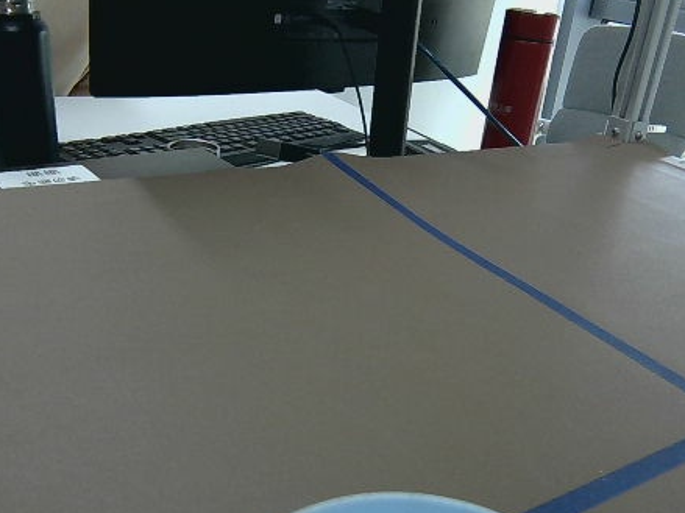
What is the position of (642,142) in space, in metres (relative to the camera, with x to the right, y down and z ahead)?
(0.341, -0.130, 0.812)

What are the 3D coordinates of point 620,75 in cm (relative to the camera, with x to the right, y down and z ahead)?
(30.7, -20.0, 79.2)

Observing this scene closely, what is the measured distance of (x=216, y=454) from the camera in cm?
27.9

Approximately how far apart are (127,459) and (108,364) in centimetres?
6.7

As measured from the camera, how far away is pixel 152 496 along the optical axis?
0.26 metres

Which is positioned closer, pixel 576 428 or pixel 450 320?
pixel 576 428

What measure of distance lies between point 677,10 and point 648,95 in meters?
0.09

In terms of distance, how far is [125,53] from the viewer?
0.63m

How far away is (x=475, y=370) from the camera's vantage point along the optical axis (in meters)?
0.35

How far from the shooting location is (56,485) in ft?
0.84

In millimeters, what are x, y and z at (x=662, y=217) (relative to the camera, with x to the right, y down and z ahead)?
(267, -33, 595)

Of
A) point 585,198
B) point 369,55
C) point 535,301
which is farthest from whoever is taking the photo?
point 369,55

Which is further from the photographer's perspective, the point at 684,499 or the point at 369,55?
the point at 369,55

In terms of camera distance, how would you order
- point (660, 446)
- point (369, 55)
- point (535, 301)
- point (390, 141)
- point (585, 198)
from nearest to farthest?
point (660, 446) → point (535, 301) → point (585, 198) → point (390, 141) → point (369, 55)

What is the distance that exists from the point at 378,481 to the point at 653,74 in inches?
25.91

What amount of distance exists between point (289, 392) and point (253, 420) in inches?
1.03

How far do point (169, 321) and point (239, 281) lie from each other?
0.06 m

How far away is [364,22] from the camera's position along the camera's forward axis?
769 mm

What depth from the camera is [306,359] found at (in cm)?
34.7

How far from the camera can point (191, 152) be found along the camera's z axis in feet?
2.40

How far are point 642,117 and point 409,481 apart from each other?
0.65 m

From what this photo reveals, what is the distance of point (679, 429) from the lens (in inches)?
12.70

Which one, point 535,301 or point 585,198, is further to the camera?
point 585,198
